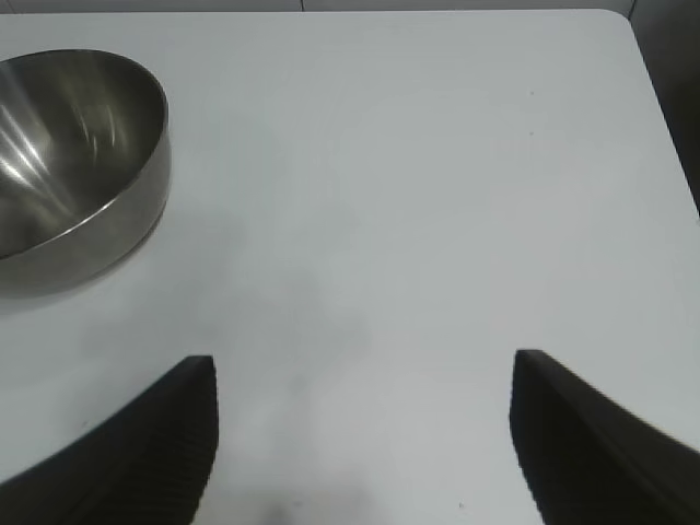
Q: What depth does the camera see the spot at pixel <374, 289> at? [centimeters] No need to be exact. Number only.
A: 36
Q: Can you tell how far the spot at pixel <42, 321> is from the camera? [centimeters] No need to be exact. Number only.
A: 35
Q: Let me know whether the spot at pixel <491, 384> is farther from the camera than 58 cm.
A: Nope.
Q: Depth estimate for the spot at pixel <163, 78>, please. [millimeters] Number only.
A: 507
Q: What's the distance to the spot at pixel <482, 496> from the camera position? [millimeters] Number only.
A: 281
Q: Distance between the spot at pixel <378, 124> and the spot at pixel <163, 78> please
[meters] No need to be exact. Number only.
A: 0.20
